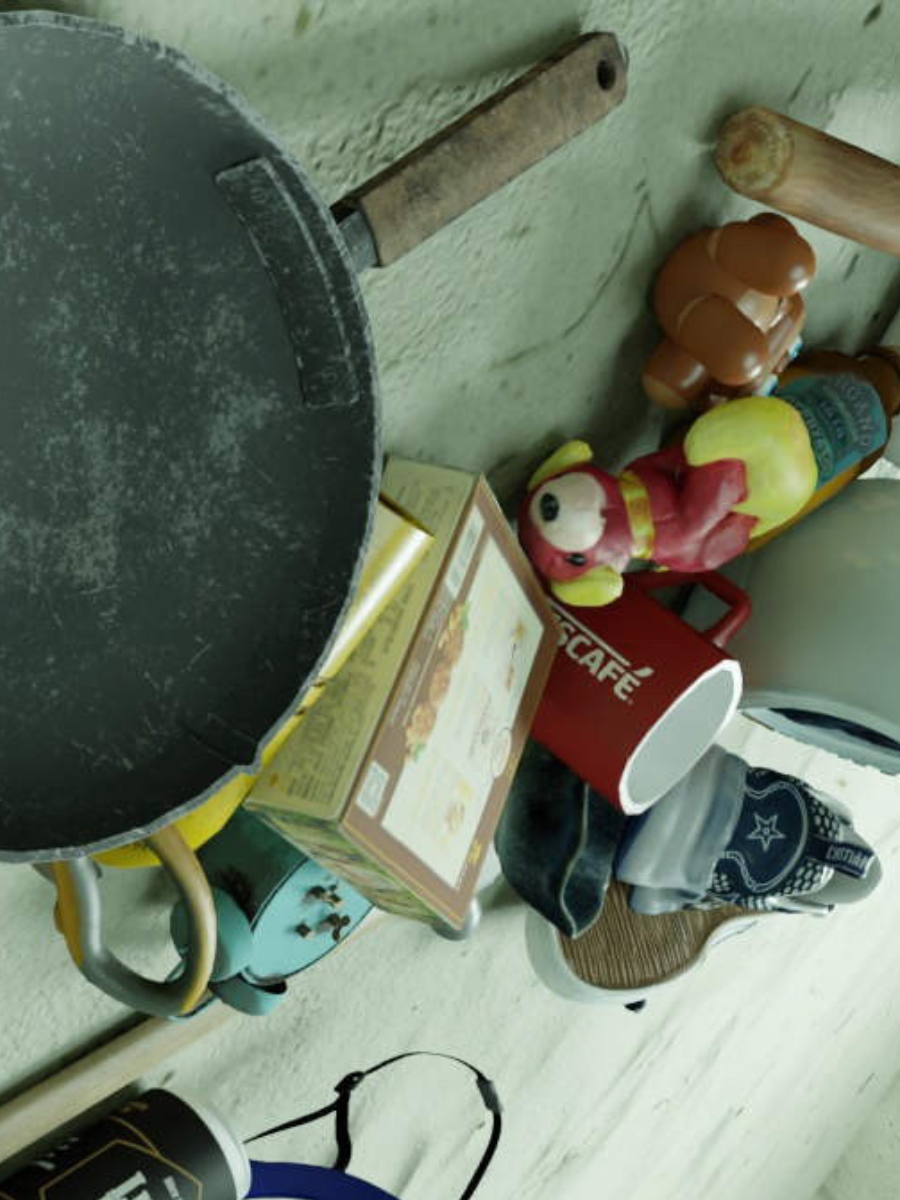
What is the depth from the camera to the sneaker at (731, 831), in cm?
90.7
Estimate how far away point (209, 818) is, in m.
0.51
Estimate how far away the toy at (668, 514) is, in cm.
70.6
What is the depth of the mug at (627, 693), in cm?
76.7
